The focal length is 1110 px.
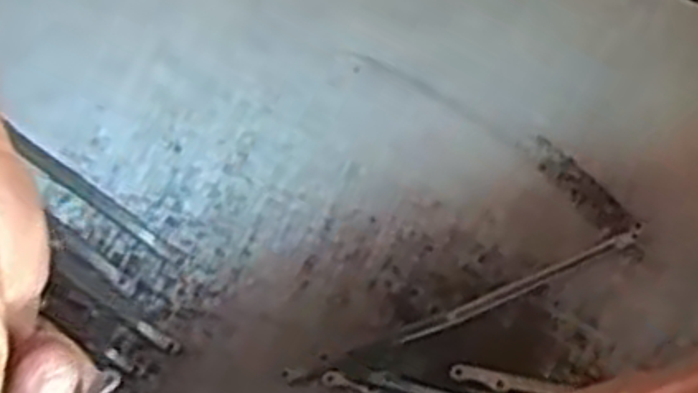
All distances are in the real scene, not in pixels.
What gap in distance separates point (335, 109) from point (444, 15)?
39 mm

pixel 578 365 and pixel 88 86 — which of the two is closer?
pixel 578 365

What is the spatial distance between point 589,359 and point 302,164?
91mm

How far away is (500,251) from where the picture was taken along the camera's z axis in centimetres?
28.8

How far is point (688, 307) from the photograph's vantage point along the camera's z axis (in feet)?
0.918

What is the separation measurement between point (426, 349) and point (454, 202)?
0.039m

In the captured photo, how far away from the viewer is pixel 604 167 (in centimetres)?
29.1

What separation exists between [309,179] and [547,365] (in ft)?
0.260

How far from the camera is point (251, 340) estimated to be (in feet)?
0.953

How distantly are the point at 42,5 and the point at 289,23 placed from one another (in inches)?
2.69

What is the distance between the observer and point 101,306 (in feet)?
0.965

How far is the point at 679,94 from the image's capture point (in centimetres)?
29.2

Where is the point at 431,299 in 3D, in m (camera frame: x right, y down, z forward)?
(0.021, 0.027, 0.287)

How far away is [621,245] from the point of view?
0.285m

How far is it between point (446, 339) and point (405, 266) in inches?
0.86

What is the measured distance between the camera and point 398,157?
0.971 feet

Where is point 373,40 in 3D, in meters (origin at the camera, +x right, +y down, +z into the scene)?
(0.007, -0.042, 0.302)

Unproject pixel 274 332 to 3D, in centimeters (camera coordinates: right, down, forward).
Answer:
(-1.9, 3.5, 29.0)

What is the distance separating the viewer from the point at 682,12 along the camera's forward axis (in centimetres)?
29.6
